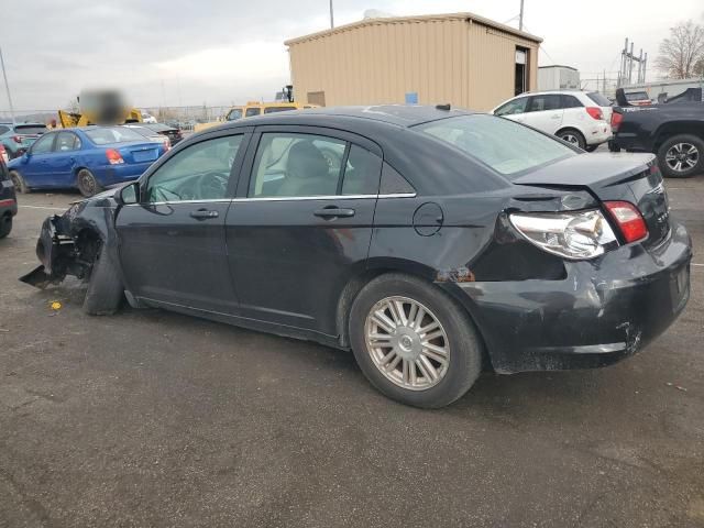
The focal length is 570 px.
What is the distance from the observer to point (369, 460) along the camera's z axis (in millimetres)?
2617

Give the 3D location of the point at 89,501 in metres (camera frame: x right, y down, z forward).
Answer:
(-1.11, 1.00, 2.42)

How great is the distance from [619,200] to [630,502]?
1.27 m

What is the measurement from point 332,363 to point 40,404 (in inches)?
67.4

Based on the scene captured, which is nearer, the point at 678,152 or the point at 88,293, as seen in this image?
the point at 88,293

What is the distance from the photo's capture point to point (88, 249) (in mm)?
5055

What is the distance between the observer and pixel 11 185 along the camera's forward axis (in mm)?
7621

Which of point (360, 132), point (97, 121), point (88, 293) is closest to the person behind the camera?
point (360, 132)

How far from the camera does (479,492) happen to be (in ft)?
7.75

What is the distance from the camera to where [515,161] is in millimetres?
3074

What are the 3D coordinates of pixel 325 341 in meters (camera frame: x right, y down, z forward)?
(-0.16, 0.45, 3.35)

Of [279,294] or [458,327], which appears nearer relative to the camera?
[458,327]

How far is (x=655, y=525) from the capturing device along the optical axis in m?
2.12

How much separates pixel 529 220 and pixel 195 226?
7.00ft

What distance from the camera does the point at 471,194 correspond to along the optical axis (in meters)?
2.71

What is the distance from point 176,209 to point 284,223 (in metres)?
1.01

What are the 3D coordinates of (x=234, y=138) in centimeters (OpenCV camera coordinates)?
(-74, -79, 361)

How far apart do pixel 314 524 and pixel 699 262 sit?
4640 millimetres

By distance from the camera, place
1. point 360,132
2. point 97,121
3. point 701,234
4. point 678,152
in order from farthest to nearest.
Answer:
point 97,121 > point 678,152 > point 701,234 > point 360,132

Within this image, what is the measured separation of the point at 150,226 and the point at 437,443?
2.48m

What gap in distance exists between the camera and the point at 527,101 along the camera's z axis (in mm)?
14391

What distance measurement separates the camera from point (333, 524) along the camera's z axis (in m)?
2.23

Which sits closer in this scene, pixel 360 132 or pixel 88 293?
pixel 360 132
